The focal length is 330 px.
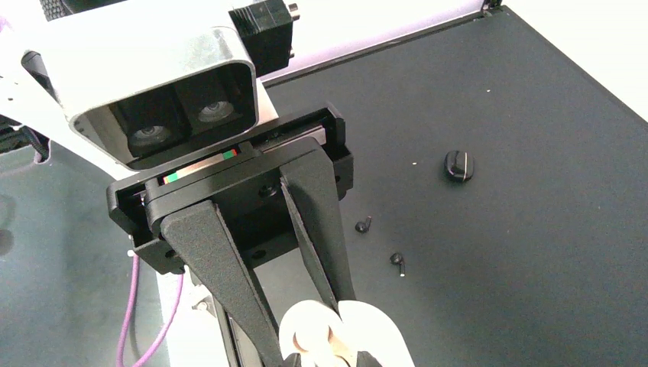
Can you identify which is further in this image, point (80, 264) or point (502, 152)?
point (502, 152)

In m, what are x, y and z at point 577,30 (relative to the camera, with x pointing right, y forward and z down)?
(0.498, 0.634, -0.297)

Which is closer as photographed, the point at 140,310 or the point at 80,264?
the point at 140,310

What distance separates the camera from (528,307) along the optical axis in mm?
433

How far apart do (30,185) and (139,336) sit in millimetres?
360

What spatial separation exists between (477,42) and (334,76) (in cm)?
31.8

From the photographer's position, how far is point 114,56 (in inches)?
2.64

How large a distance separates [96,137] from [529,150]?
24.77 inches

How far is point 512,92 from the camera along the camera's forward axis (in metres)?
0.620

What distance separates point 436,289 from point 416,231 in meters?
0.087

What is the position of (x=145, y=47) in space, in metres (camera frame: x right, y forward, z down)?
(-0.037, 0.068, -0.029)

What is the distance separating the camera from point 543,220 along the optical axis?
0.492 metres

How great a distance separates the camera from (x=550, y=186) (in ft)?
1.702

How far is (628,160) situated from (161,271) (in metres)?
0.697

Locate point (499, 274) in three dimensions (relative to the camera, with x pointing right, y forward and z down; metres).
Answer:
(0.248, 0.456, 0.125)

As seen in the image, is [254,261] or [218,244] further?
[254,261]

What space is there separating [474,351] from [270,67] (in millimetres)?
447

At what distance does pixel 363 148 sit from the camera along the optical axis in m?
0.575

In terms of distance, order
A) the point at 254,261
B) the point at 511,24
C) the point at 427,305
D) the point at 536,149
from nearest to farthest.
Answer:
the point at 254,261 → the point at 427,305 → the point at 536,149 → the point at 511,24

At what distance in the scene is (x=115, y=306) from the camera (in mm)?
462

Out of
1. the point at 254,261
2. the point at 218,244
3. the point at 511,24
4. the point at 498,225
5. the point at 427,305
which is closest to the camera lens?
the point at 218,244

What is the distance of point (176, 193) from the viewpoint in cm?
11.9

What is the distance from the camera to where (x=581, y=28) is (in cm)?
62.4
